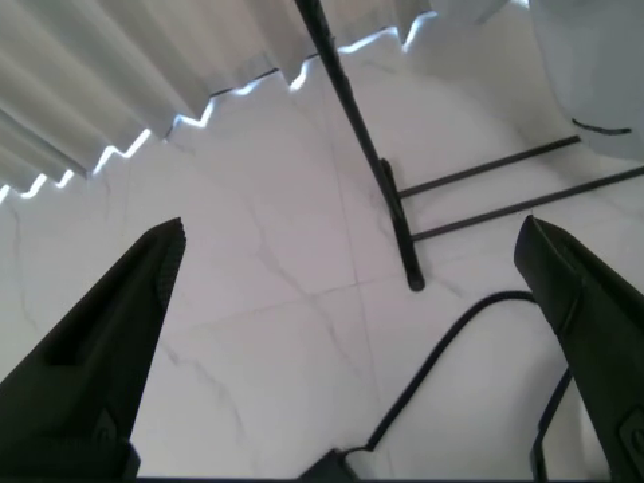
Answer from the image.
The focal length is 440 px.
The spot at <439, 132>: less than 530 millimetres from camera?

No

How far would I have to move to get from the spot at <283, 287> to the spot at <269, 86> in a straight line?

81.2 centimetres

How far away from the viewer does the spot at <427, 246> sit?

116.4 centimetres

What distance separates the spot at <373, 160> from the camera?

94.6 centimetres

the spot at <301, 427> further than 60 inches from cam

No

